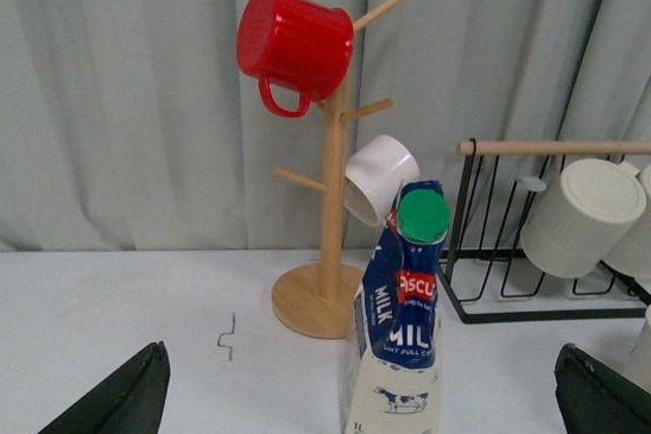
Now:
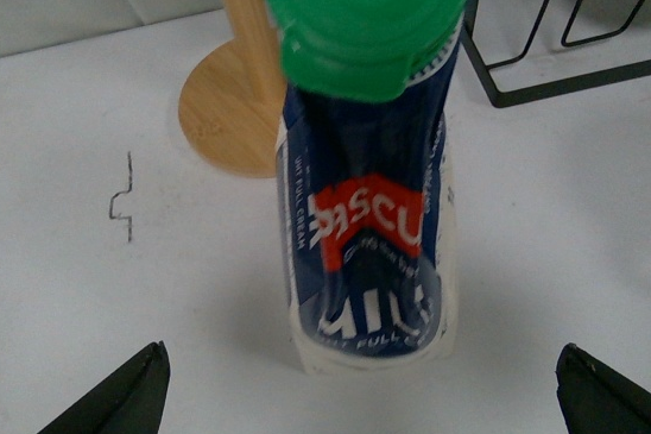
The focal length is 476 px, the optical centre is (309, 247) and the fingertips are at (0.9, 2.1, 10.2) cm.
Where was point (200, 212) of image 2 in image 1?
[278, 350]
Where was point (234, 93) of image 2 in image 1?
[307, 291]
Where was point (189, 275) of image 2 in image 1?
[268, 383]
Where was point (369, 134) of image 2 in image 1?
[419, 256]
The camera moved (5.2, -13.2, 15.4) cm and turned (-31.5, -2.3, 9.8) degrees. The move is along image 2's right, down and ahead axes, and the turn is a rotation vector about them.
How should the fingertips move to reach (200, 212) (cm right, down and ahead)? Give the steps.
Match in image 1: (278, 350)
Lens distortion: small
Without the rotation = (278, 350) rotated by (31.5, 2.3, -9.8) degrees = (292, 84)
Shift in y = 84 − 212 = -128 px
Pixels from centre = 84 − 247 = -163 px
Depth = (focal length × move down − pixels from centre × move ahead) / shift = (476 × (-13.2) − (-163) × 15.4) / (-128) = (-6283.2 − (-2510.2)) / (-128) = -3773 / (-128) = 29.5 cm
Right of the camera = (x − centre x) × depth / focal length = (200 − 309) × 29.5 / 476 = -6.8 cm
Down from the camera = (y − centre y) × depth / focal length = (212 − 247) × 29.5 / 476 = -2.2 cm
From the fingertips = (right, down, depth) − fingertips = (-6.8, -2.2, 29.5) − (0.9, 2.1, 10.2) = (-7.7, -4.3, 19.3) cm
Between the fingers? no
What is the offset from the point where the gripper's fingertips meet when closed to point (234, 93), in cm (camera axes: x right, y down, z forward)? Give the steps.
Match in image 1: (307, 291)
Lens distortion: small
Without the rotation = (307, 291) rotated by (31.5, 2.3, -9.8) degrees = (311, 12)
Shift in y = 12 − 93 = -81 px
Pixels from centre = 12 − 247 = -235 px
Depth = (focal length × move down − pixels from centre × move ahead) / shift = (476 × (-13.2) − (-235) × 15.4) / (-81) = (-6283.2 − (-3619)) / (-81) = -2664.2 / (-81) = 32.9 cm
Right of the camera = (x − centre x) × depth / focal length = (234 − 309) × 32.9 / 476 = -5.2 cm
Down from the camera = (y − centre y) × depth / focal length = (93 − 247) × 32.9 / 476 = -10.6 cm
From the fingertips = (right, down, depth) − fingertips = (-5.2, -10.6, 32.9) − (0.9, 2.1, 10.2) = (-6.1, -12.7, 22.7) cm
Between the fingers? no
